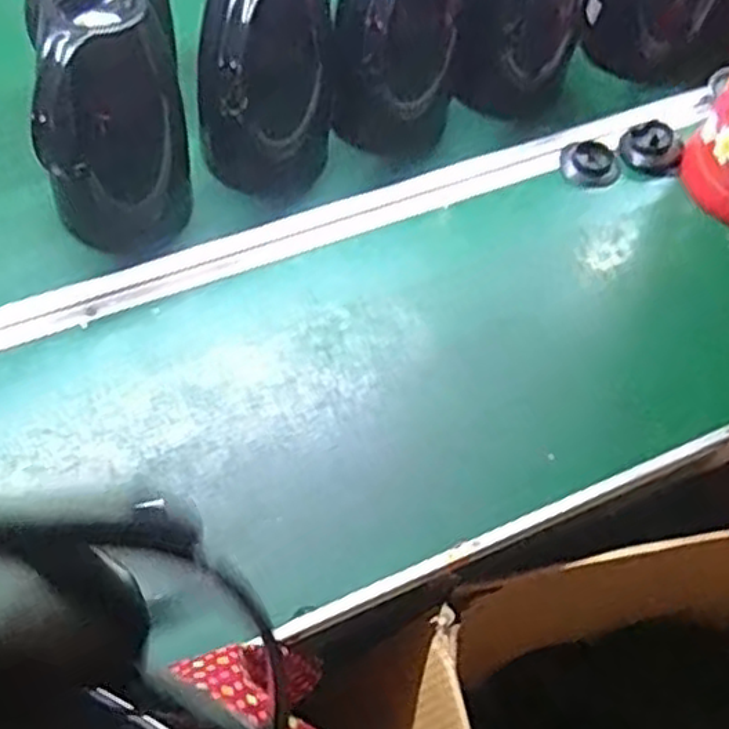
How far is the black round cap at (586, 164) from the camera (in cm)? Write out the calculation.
Opposite edges: (559, 164), (620, 164)
Physical size: about 6.1 cm
Size in the image = 620 - 559 = 61 px
Focal length: about 840 px
Depth = focal length * physical size / size in the image = 840 * 6.1 / 61 = 84.0 cm
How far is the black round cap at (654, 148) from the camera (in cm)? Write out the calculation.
Opposite edges: (616, 150), (683, 149)
Physical size: about 6.8 cm
Size in the image = sqrt((683 - 616)^2 + (150 - 149)^2) = 67 px
Depth = focal length * physical size / size in the image = 840 * 6.8 / 67 = 85.3 cm
